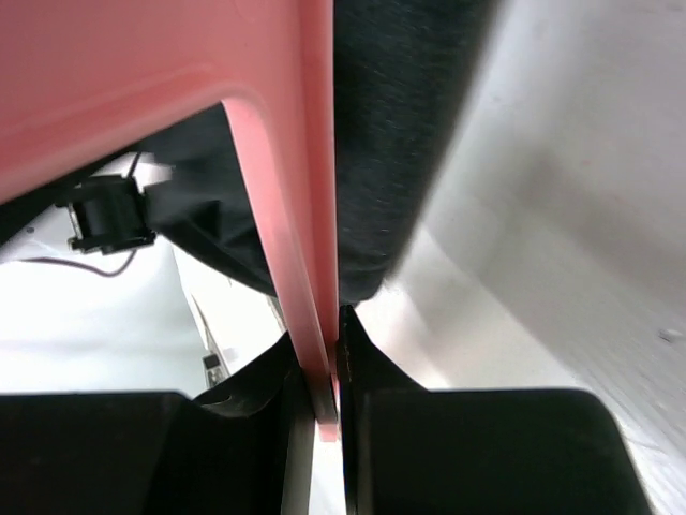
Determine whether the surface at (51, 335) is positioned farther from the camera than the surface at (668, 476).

Yes.

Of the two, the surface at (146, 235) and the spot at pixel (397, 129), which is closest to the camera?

The spot at pixel (397, 129).

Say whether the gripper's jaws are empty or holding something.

The jaws are holding part of a smooth plastic-looking object.

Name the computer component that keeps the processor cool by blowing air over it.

A fan

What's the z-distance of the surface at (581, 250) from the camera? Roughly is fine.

Around 4 in.

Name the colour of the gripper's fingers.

Black

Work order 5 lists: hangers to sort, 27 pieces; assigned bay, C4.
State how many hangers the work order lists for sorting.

The work order lists 27 pieces.

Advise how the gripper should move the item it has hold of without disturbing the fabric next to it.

Keep a firm grip on the thin edge and lift it slowly away from the fabric so that it doesn't drag.

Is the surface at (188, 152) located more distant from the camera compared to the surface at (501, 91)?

Yes.

